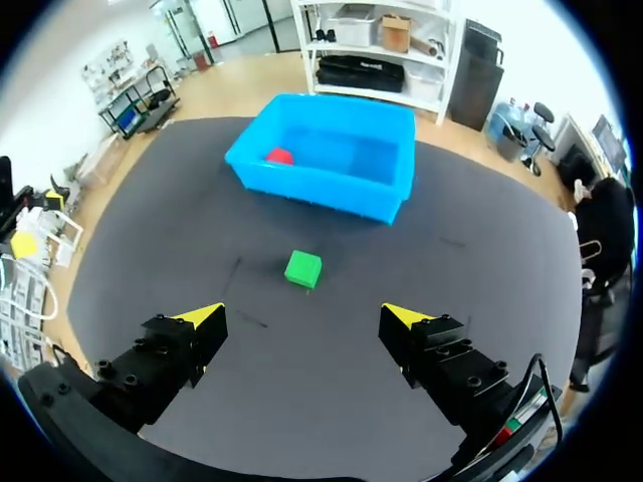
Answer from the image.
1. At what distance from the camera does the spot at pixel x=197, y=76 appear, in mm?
Roughly 2597 millimeters from the viewpoint.
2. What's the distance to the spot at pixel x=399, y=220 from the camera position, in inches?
Its depth is about 10 inches.
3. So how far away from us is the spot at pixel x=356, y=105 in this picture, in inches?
That's 11 inches.
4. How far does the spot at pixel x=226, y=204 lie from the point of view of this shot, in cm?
Depth: 30 centimeters.
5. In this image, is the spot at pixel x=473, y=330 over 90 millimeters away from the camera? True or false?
true
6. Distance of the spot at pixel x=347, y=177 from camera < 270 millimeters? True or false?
true
